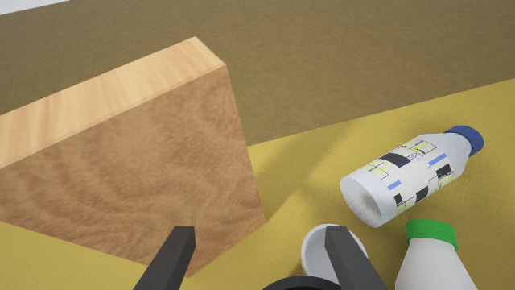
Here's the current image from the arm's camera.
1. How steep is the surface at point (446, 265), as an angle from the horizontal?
20°
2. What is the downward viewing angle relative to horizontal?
53°
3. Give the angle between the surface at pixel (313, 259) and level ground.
0°
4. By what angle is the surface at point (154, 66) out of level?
0°
